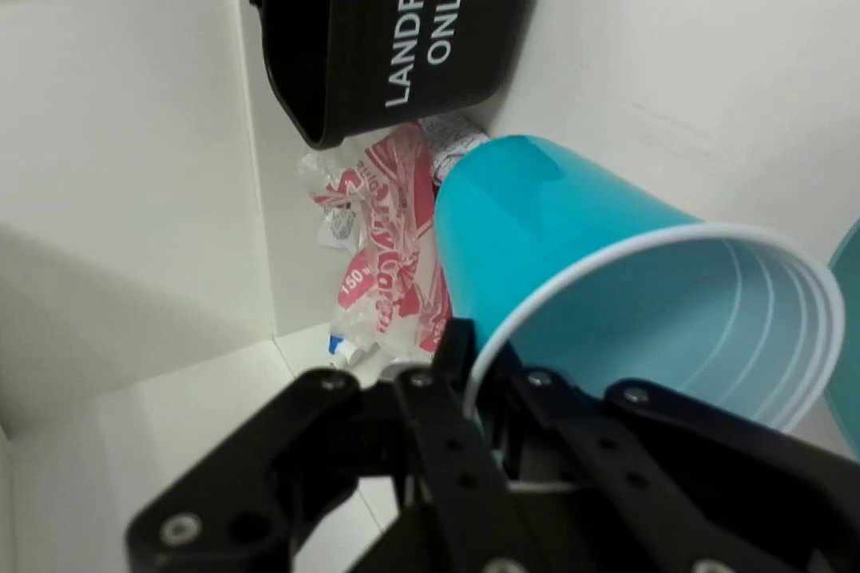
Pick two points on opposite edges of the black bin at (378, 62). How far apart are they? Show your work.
Real size ≈ 19.6 cm
Edge pixels: (268, 74), (505, 74)
Size in pixels = 505 − 268 = 237 px
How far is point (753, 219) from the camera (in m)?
0.314
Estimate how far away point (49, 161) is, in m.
0.594
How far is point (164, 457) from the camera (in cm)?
69.9
